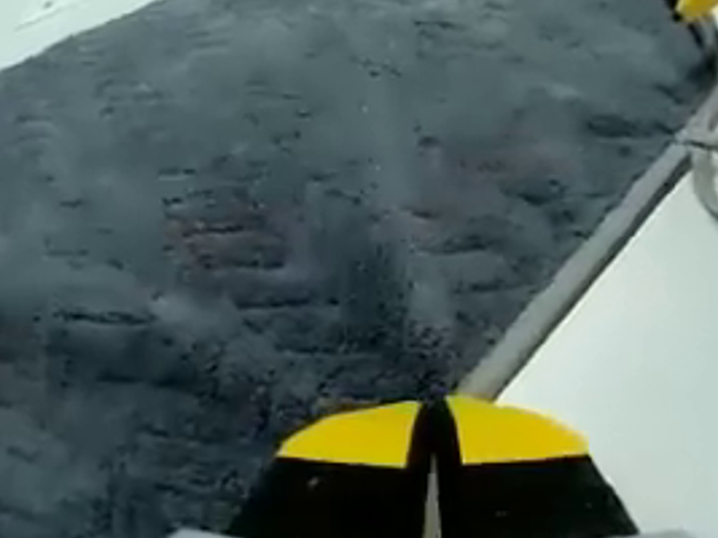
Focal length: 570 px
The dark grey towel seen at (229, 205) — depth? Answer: About 18.9 cm
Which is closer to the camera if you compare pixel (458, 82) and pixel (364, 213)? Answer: Pixel (364, 213)
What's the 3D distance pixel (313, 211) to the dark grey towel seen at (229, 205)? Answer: About 3.0 cm
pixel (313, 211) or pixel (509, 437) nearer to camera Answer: Pixel (509, 437)
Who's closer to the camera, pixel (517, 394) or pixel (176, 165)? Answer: Pixel (517, 394)
